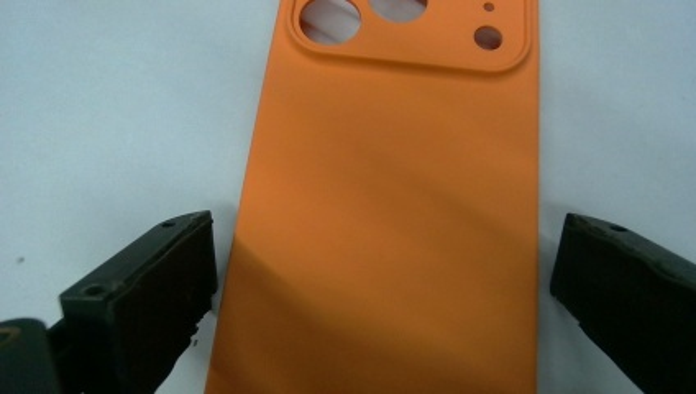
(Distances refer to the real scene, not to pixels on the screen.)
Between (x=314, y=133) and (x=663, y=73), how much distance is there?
0.358ft

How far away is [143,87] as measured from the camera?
10.9cm

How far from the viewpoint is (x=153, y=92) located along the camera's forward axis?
108mm

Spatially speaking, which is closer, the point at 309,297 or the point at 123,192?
the point at 309,297

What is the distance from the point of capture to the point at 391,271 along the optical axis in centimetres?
7.9

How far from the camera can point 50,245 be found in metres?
0.098

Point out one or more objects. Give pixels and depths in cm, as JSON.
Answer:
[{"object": "orange phone case", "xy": [386, 214], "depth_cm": 8.1}, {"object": "white table", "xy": [115, 105], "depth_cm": 10.8}]

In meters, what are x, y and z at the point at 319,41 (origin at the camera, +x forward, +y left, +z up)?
(0.104, 0.008, 0.045)

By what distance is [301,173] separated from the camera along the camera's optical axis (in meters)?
0.083

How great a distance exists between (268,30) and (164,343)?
0.306 ft

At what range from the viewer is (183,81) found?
10.9 cm

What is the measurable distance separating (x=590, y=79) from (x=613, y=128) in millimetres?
17

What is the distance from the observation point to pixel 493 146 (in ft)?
0.315

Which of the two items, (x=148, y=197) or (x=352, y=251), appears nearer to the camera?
(x=352, y=251)

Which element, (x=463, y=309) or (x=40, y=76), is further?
(x=40, y=76)

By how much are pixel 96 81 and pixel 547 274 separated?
0.456 ft

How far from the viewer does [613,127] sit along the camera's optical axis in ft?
0.343

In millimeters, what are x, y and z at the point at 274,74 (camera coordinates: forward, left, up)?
(100, 20, 34)
